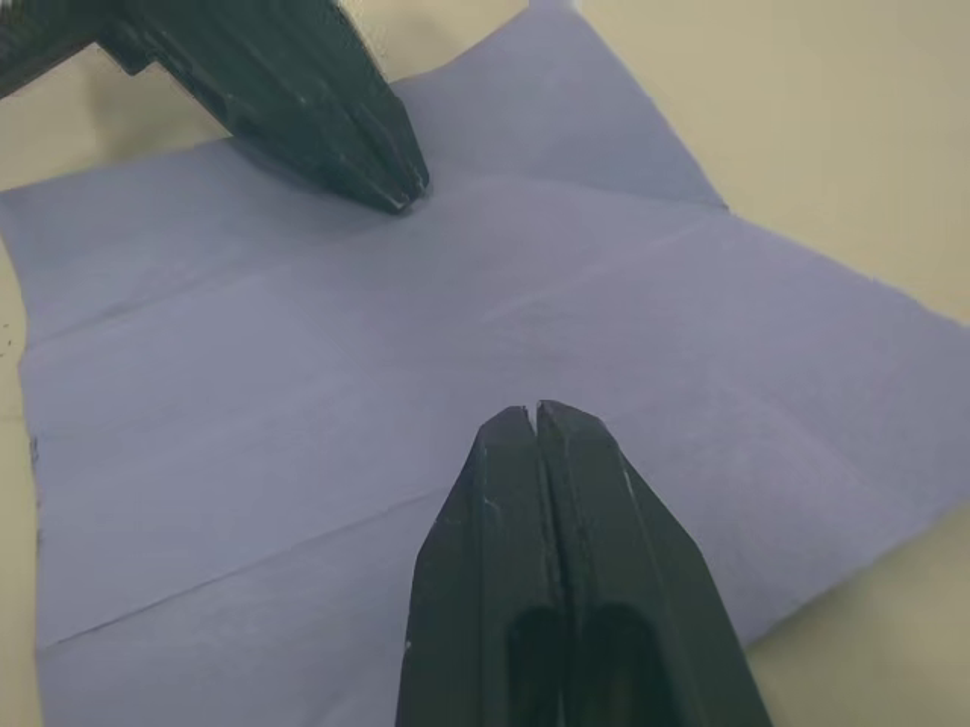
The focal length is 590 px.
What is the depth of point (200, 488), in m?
0.10
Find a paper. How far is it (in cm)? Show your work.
Pixel: (267, 362)
Endpoints: (39, 464), (855, 275)
Size in the image = √((855 - 39)² + (464 - 275)²) = 838 px
Physical size ≈ 15.8 cm
Depth = focal length × physical size / size in the image = 590 × 15.8 / 838 = 11.1 cm
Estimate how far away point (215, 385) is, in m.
0.11
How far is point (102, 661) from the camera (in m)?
0.09
